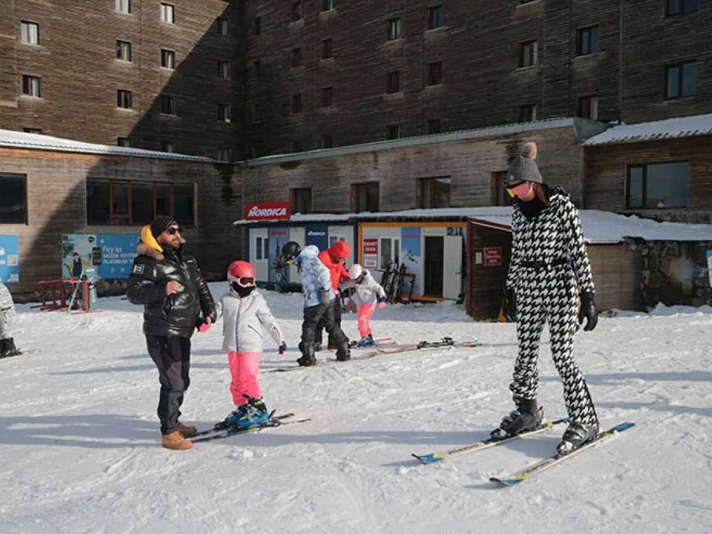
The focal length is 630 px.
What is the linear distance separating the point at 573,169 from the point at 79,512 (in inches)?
748

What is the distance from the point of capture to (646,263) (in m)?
16.5

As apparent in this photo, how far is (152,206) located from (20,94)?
13.6m

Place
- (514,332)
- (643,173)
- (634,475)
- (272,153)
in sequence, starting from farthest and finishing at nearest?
(272,153) > (643,173) > (514,332) > (634,475)

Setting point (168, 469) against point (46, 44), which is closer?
point (168, 469)

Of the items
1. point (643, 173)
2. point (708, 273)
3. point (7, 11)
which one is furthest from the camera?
point (7, 11)

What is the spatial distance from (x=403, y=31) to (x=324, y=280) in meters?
26.1

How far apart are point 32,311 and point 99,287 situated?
472cm

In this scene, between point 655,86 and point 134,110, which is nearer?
point 655,86

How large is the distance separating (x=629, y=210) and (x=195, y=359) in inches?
618

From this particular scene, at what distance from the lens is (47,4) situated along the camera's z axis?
33813 mm

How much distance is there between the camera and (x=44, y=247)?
919 inches

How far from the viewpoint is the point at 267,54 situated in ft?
130

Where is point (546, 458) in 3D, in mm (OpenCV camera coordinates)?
(1366, 1376, 4507)

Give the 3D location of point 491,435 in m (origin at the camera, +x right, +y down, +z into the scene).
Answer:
(1.07, 1.33, 4.96)

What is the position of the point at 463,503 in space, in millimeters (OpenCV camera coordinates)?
(659, 1446, 3832)

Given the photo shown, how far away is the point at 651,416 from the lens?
562 centimetres

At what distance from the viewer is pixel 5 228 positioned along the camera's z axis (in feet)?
73.3

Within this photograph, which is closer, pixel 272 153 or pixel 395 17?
pixel 395 17

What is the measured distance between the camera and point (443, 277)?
18659mm

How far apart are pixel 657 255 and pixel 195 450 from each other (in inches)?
571

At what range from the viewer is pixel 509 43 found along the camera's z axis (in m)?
28.2

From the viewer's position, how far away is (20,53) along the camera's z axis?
33276 millimetres
